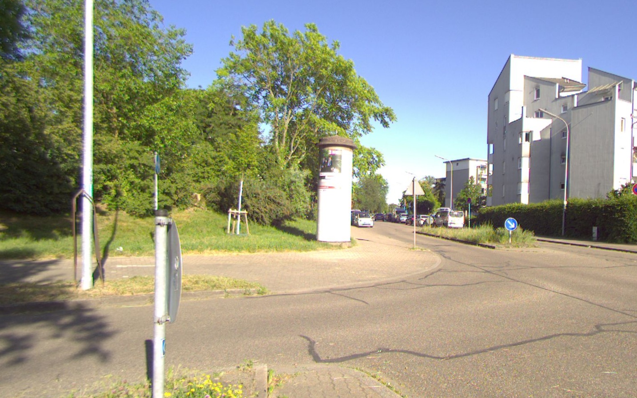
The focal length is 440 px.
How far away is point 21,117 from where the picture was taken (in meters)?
16.6

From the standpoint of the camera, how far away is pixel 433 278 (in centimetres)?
1014

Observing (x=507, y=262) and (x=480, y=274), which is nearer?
(x=480, y=274)

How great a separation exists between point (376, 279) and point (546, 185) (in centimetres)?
4427

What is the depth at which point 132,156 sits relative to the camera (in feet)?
64.0

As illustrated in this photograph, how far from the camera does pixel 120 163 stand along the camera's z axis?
65.1 ft

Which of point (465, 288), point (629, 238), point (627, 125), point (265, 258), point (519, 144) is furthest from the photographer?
point (519, 144)

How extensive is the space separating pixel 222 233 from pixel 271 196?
557 centimetres

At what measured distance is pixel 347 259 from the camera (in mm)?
13238

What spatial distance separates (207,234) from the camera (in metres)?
17.5

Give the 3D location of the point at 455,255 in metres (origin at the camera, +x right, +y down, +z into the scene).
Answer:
(4.96, 1.98, 15.42)

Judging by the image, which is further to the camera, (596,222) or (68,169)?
(596,222)

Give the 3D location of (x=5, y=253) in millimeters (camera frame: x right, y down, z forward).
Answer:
(-7925, 1359, 11940)

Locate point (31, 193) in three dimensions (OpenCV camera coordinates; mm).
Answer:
(-10513, -195, 17232)

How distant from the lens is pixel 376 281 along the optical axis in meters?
9.72

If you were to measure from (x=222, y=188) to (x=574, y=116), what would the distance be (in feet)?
118

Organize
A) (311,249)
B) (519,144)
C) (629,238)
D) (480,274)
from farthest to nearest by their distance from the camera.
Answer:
(519,144)
(629,238)
(311,249)
(480,274)

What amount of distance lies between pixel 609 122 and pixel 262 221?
34446 millimetres

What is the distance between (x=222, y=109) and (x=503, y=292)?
144 feet

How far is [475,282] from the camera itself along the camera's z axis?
9.56 metres

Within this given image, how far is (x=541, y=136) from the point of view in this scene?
4703 centimetres

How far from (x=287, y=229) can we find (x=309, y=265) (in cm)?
956

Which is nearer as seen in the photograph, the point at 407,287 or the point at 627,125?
the point at 407,287
